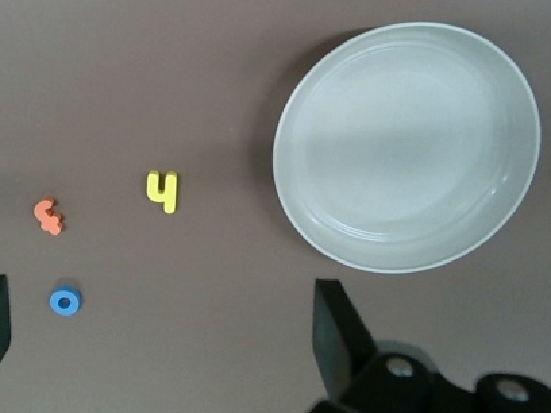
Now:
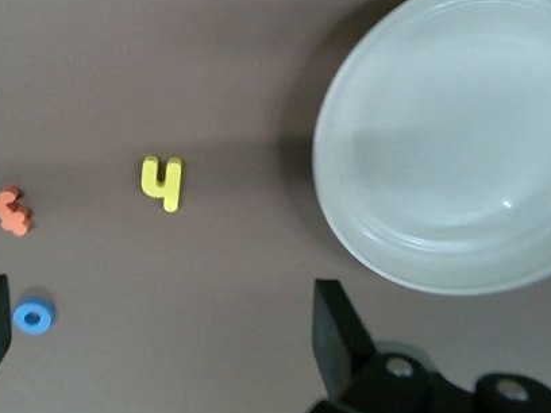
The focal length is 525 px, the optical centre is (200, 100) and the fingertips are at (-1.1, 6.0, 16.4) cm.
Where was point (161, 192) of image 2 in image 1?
[162, 198]
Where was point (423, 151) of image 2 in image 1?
[359, 160]
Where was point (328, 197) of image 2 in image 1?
[287, 197]
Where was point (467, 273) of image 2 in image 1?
[402, 256]
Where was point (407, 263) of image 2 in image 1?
[353, 249]
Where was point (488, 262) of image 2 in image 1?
[417, 247]
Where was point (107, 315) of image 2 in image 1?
[123, 299]
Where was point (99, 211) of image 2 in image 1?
[115, 214]
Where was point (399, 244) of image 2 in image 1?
[345, 235]
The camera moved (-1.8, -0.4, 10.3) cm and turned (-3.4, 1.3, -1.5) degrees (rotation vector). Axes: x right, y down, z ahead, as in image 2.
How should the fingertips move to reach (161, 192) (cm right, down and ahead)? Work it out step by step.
Same point in image 1: (162, 198)
Lens distortion: small
Without the rotation = (162, 198) rotated by (3.4, -1.3, 1.5) degrees = (148, 165)
Disparity in y = 165 - 192 = -27 px
Pixels from centre = 165 - 100 = 65 px
Depth = (focal length * move down - pixels from centre * move ahead) / disparity = (525 * (-0.4) - 65 * 10.3) / (-27) = (-210 - 669.5) / (-27) = -879.5 / (-27) = 32.6 cm
Right of the camera = (x - centre x) * depth / focal length = (161 - 200) * 32.6 / 525 = -2.4 cm
Down from the camera = (y - centre y) * depth / focal length = (192 - 100) * 32.6 / 525 = 5.7 cm
Offset = (right, down, depth) - fingertips = (-2.4, 5.7, 32.6) - (-1.1, 6.0, 16.4) = (-1.3, -0.3, 16.2) cm
Between the fingers? no
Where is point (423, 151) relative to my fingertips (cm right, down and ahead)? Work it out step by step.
Same point in image 1: (359, 160)
Lens distortion: small
Without the rotation = (359, 160) rotated by (3.4, -1.3, 1.5) degrees = (344, 132)
Disparity in x = 344 - 423 = -79 px
Pixels from centre = 344 - 200 = 144 px
Depth = (focal length * move right - pixels from centre * move ahead) / disparity = (525 * (-1.8) - 144 * 10.3) / (-79) = (-945 - 1483.2) / (-79) = -2428.2 / (-79) = 30.7 cm
Right of the camera = (x - centre x) * depth / focal length = (423 - 200) * 30.7 / 525 = 13.0 cm
Down from the camera = (y - centre y) * depth / focal length = (151 - 100) * 30.7 / 525 = 3.0 cm
Offset = (right, down, depth) - fingertips = (13.0, 3.0, 30.7) - (-1.1, 6.0, 16.4) = (14.1, -3.0, 14.3) cm
Between the fingers? no
